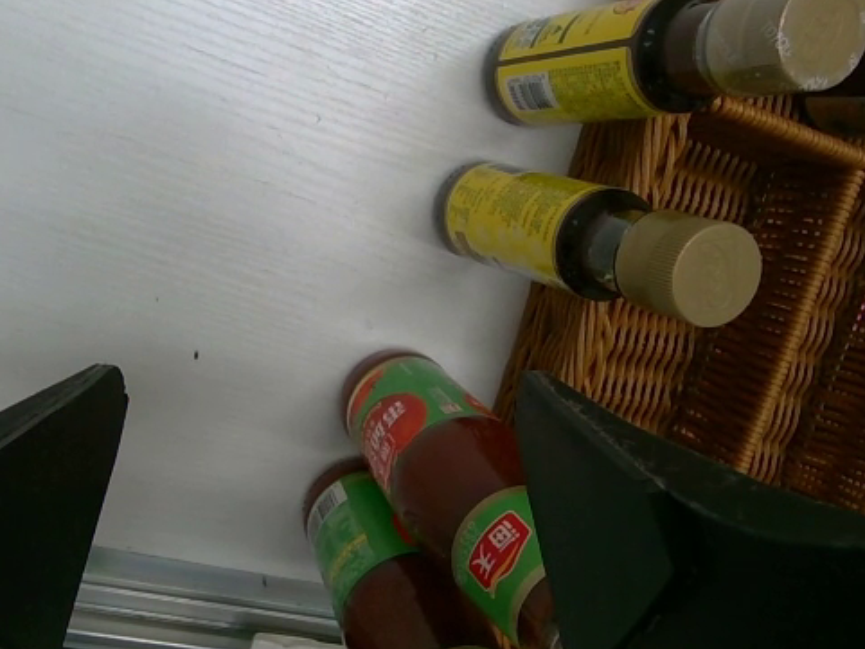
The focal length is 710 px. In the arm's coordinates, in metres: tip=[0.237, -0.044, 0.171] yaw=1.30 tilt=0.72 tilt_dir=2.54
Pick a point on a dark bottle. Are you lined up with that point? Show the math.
Dark bottle: pixel (644, 56)
Spot straight below the gripper: (228, 268)
Gap right in the image ≈ 0.115 m
Gap up in the image ≈ 0.076 m
Image right, in the arm's axes = (cos(yaw), sin(yaw)) = (cos(1.30), sin(1.30)) = (0.267, 0.964)
Image up, in the arm's axes = (-sin(yaw), cos(yaw)) = (-0.964, 0.267)
Move = gap right · image right + gap up · image up = 0.115 · (0.267, 0.964) + 0.076 · (-0.964, 0.267) = (-0.043, 0.131) m
Target = tip + move = (0.237, -0.044) + (-0.043, 0.131) = (0.194, 0.087) m
Length of the move = √((-0.043)² + 0.131²) = 0.138 m
Lined up (within 0.02 m)? 0.138 ≥ 0.02, so no
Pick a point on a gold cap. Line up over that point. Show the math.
Gold cap: pixel (687, 266)
Spot straight below the gripper: (228, 268)
Gap right in the image ≈ 0.098 m
Gap up in the image ≈ 0.019 m
Image right, in the arm's axes = (cos(yaw), sin(yaw)) = (cos(1.30), sin(1.30)) = (0.267, 0.964)
Image up, in the arm's axes = (-sin(yaw), cos(yaw)) = (-0.964, 0.267)
Move = gap right · image right + gap up · image up = 0.098 · (0.267, 0.964) + 0.019 · (-0.964, 0.267) = (0.008, 0.100) m
Target = tip + move = (0.237, -0.044) + (0.008, 0.100) = (0.245, 0.056) m
Length of the move = √(0.008² + 0.100²) = 0.100 m
Lined up before moving (within 0.02 m)? 0.100 ≥ 0.02, so no
